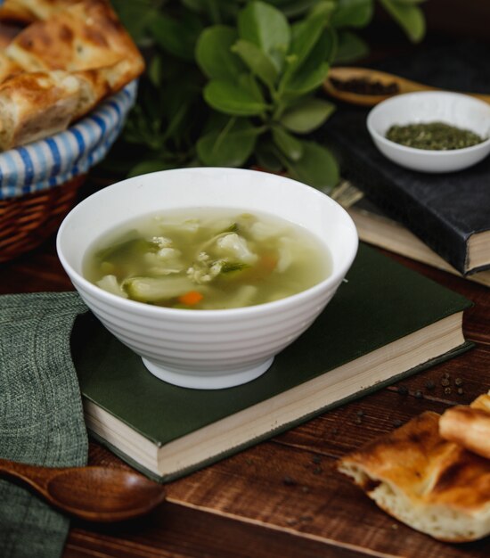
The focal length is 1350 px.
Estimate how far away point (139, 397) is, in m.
0.72
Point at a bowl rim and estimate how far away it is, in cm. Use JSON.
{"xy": [216, 311], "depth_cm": 65.8}
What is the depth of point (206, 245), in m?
0.76
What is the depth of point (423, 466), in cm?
67.4
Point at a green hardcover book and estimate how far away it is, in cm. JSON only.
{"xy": [294, 383], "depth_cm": 72.4}
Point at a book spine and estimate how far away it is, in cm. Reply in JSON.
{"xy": [404, 206], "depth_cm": 91.2}
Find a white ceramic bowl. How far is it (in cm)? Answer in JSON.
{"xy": [207, 331], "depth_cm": 66.4}
